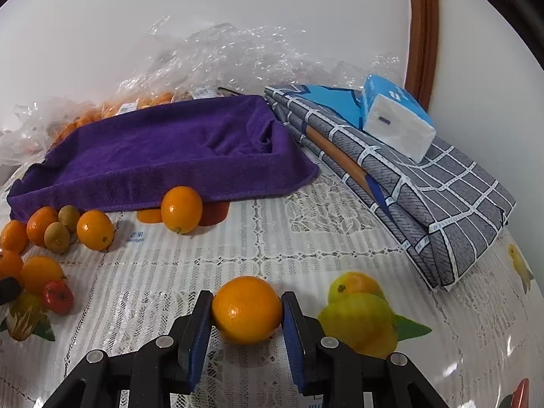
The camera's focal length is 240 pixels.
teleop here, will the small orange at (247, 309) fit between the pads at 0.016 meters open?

no

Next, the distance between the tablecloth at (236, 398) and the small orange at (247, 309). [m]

0.047 meters

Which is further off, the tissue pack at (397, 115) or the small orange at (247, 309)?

the tissue pack

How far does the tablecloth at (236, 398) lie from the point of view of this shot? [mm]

95 millimeters

